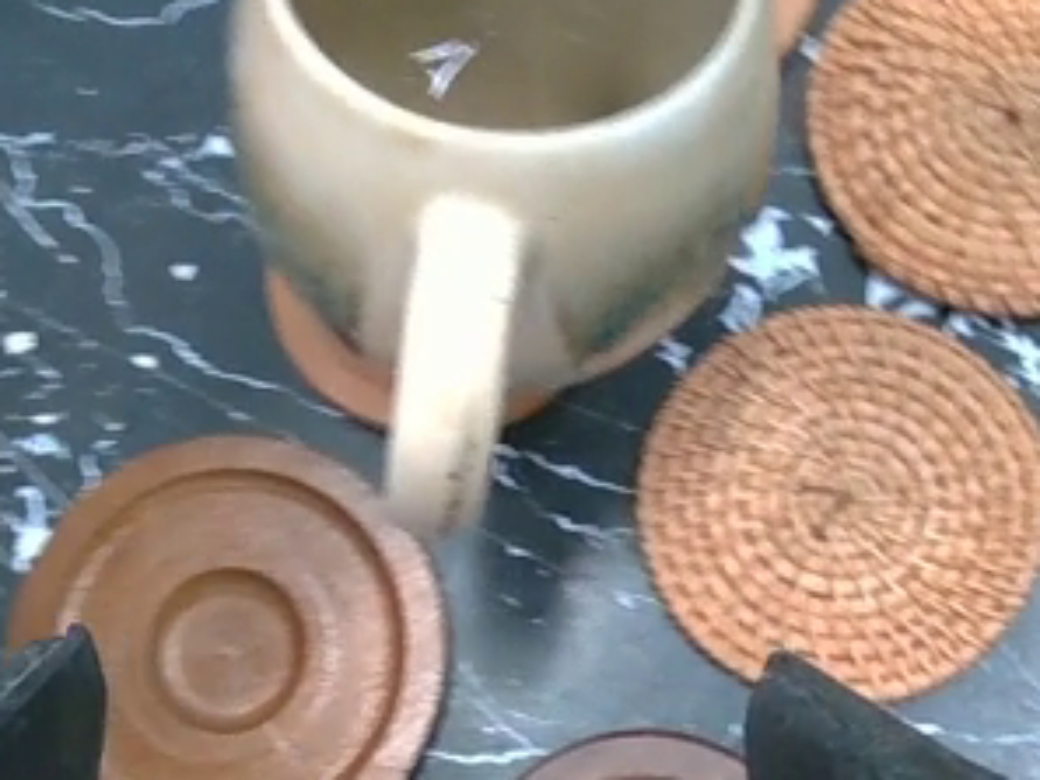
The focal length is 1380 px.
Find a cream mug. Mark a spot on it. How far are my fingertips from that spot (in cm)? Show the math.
Where the fingertips would meet: pixel (416, 684), depth ≈ 14.9 cm
Cream mug: pixel (502, 78), depth ≈ 28.4 cm
Forward = object depth − fingertip depth = 28.4 − 14.9 = 13.5 cm
Right of the fingertips ≈ 1.6 cm
Down from the fingertips ≈ -10.8 cm
Distance = √(forward² + right² + down²) = √(13.5² + 1.6² + (-10.8)²) = 17.4 cm
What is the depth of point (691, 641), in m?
0.331
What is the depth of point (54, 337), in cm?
37.1
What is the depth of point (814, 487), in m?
0.332
